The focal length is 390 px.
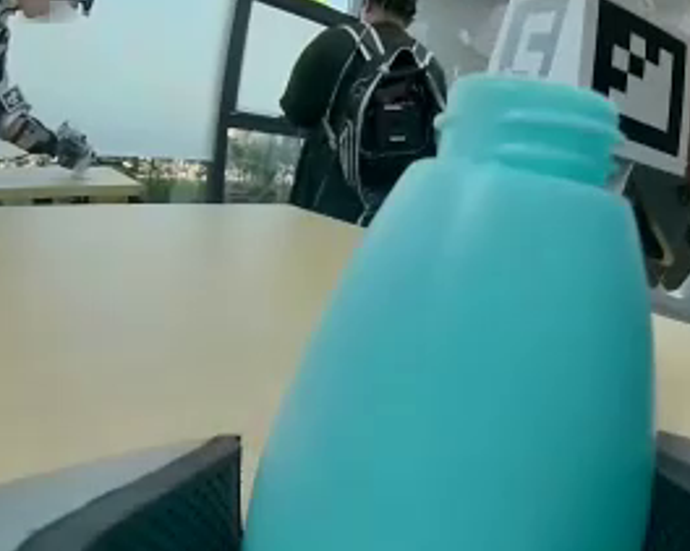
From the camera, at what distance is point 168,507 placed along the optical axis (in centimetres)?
12.1

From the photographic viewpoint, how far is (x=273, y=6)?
2324 mm

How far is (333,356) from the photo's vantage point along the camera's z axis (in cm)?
10.9

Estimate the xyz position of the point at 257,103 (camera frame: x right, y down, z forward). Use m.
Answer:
(-0.613, -1.138, 2.520)

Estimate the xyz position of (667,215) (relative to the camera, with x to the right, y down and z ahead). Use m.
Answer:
(0.145, -0.026, 0.140)

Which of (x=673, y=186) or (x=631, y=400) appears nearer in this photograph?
(x=631, y=400)

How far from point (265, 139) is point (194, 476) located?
8.985ft

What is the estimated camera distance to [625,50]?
10.9 centimetres

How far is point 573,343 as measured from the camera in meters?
0.090

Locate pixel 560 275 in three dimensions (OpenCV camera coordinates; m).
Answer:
(0.055, 0.001, 0.092)

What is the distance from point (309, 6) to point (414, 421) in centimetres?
305.4

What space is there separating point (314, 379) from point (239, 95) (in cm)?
269.6

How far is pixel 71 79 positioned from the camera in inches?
72.47

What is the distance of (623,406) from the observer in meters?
0.090

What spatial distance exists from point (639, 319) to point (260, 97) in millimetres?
2783

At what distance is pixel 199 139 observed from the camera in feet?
7.893

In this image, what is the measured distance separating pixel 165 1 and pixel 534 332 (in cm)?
270.7

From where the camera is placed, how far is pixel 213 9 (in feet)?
7.020

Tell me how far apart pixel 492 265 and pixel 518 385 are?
32mm

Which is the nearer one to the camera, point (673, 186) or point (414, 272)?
point (414, 272)
